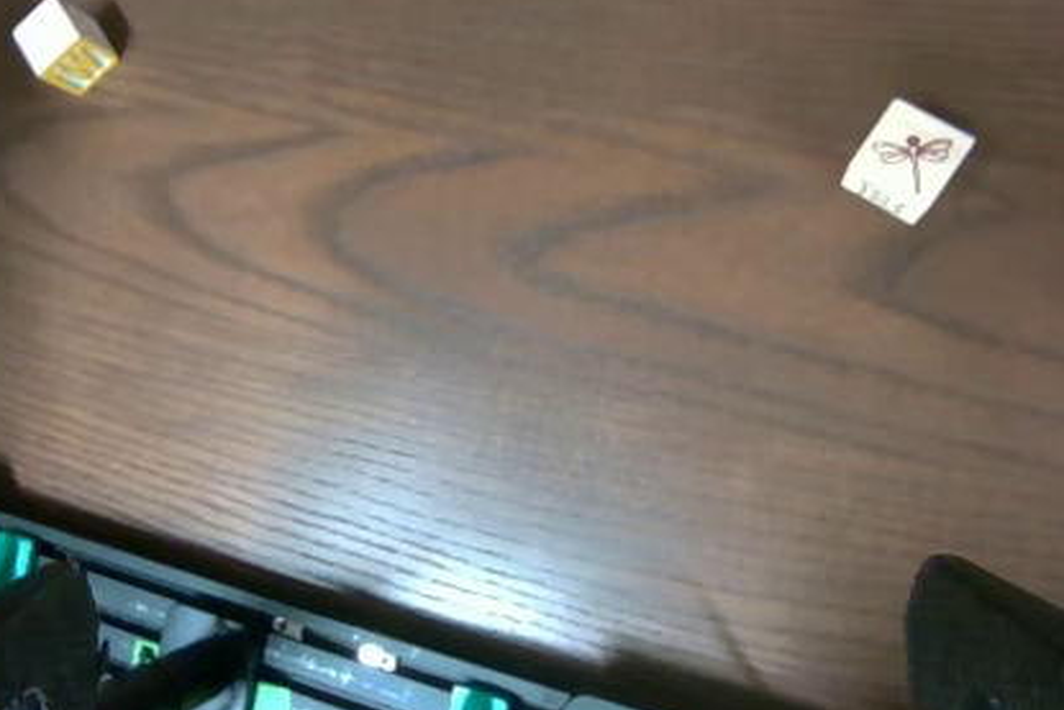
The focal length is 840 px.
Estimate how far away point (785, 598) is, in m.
0.310
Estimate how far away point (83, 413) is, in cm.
40.9
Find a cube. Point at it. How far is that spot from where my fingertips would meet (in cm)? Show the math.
Where the fingertips would meet: pixel (488, 624), depth: about 9.5 cm
Cube: pixel (62, 39), depth: about 40.1 cm
Forward = object depth - fingertip depth = 40.1 - 9.5 = 30.6 cm
Right of the fingertips: about -20.7 cm
Down from the fingertips: about -17.0 cm
Distance = sqrt(forward^2 + right^2 + down^2) = sqrt(30.6^2 + (-20.7)^2 + (-17.0)^2) = 40.7 cm
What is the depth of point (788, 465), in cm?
31.5
